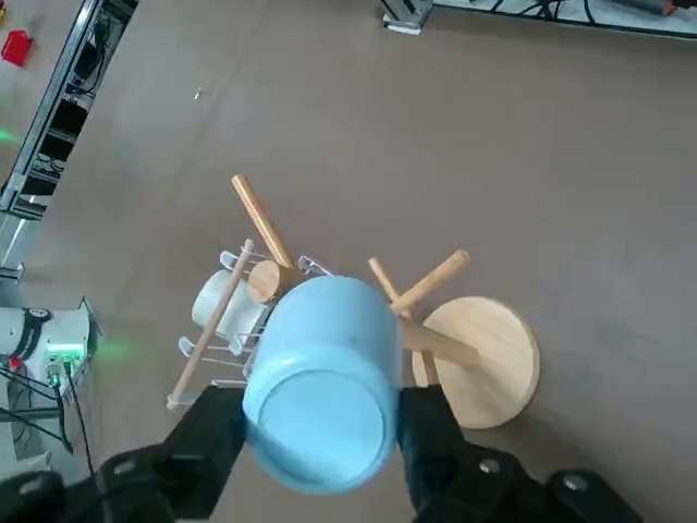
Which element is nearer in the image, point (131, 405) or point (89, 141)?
point (131, 405)

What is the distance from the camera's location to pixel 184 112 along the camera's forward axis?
106.1 centimetres

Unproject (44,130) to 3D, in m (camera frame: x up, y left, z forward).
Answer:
(0.680, 1.540, 2.089)

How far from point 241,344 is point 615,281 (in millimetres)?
434

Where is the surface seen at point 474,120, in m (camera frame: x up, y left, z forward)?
(0.198, -0.166, 0.570)

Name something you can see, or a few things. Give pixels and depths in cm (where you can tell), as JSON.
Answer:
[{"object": "wooden cup rack", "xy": [436, 328]}, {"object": "blue IKEA cup", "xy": [323, 398], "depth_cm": 12.2}]

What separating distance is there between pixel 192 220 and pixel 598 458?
84.4 cm

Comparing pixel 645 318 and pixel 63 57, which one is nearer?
pixel 645 318

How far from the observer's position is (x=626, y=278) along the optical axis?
42.8 cm

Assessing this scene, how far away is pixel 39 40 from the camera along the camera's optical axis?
2.284 metres

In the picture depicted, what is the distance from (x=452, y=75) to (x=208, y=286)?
0.461 m

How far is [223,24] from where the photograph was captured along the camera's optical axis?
104.4cm

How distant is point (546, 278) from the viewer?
0.473 meters

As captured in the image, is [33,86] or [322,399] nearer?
[322,399]

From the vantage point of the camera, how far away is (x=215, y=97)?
3.244 ft

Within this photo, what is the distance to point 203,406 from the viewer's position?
0.409 ft

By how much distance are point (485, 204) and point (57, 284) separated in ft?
4.459

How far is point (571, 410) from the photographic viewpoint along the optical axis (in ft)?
1.416
